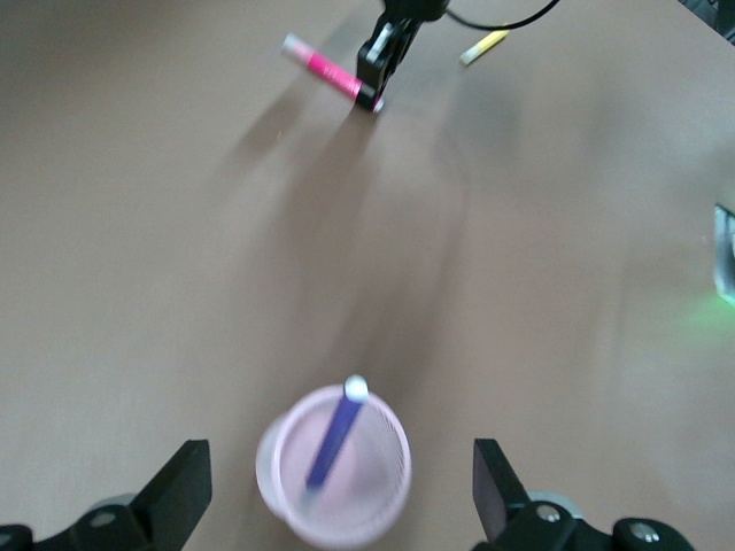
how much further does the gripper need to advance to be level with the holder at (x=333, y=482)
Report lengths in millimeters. 155
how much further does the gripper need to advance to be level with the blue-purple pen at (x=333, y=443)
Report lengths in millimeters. 110
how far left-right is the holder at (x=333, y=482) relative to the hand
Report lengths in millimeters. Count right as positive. -18
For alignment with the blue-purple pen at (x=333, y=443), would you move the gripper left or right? left
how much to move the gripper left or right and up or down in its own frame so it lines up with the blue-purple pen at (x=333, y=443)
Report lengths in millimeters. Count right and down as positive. -13, 50
